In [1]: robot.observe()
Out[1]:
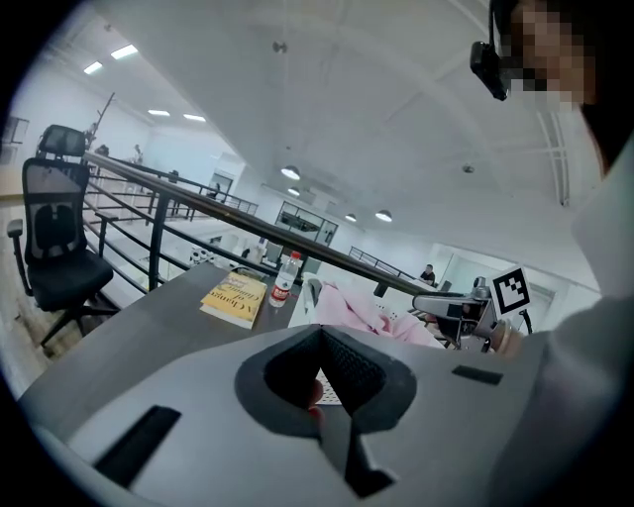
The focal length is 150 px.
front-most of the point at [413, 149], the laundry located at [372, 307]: the laundry located at [372, 307]
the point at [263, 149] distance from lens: 3.88 m
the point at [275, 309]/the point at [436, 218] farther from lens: the point at [436, 218]
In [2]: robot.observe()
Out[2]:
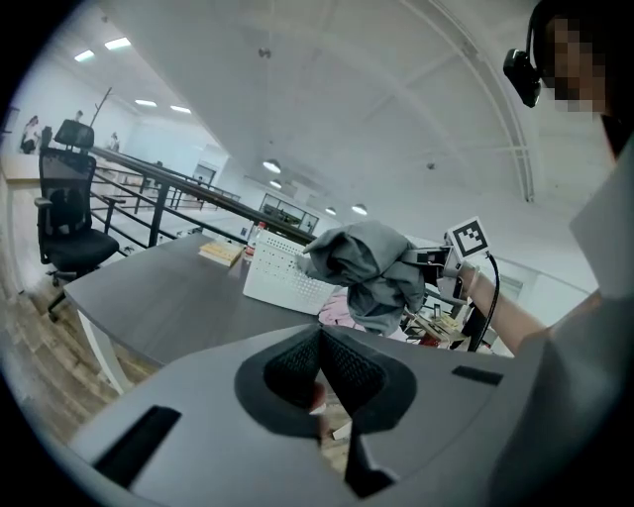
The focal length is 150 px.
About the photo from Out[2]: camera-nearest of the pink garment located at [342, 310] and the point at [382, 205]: the pink garment located at [342, 310]
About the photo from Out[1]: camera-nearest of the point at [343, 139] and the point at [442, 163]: the point at [442, 163]
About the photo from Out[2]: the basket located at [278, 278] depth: 0.50 m
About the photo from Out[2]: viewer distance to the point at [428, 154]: 2.50 m
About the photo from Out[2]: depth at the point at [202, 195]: 0.81 m
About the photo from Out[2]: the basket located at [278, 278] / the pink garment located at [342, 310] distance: 0.26 m
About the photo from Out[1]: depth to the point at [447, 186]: 2.98 m
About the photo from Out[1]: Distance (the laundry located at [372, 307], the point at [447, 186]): 4.49 m
